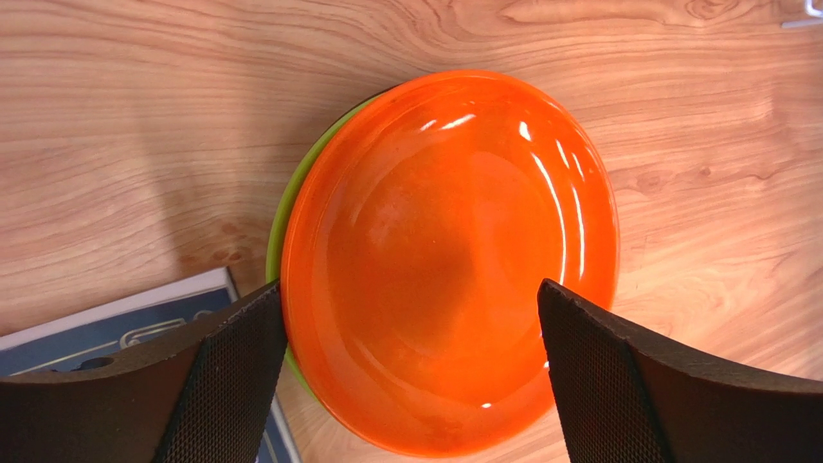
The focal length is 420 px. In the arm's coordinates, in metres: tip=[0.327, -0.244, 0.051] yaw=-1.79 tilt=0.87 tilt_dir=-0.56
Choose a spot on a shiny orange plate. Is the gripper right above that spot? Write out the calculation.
Shiny orange plate: at (445, 261)
Spot straight below the gripper: (403, 282)
Offset right in the picture ≈ 0.018 m
Offset up in the picture ≈ 0.007 m
Picture right, in the arm's axes = (cos(yaw), sin(yaw)) = (cos(-1.79), sin(-1.79)) = (-0.217, -0.976)
Picture up, in the arm's axes = (-sin(yaw), cos(yaw)) = (0.976, -0.217)
Move = offset right · picture right + offset up · picture up = 0.018 · (-0.217, -0.976) + 0.007 · (0.976, -0.217) = (0.003, -0.019) m
Goal = tip + move = (0.327, -0.244) + (0.003, -0.019) = (0.330, -0.263) m
Distance to move = √(0.003² + (-0.019)²) = 0.019 m
Lined up (within 0.02 m)? 0.019 < 0.02, so yes
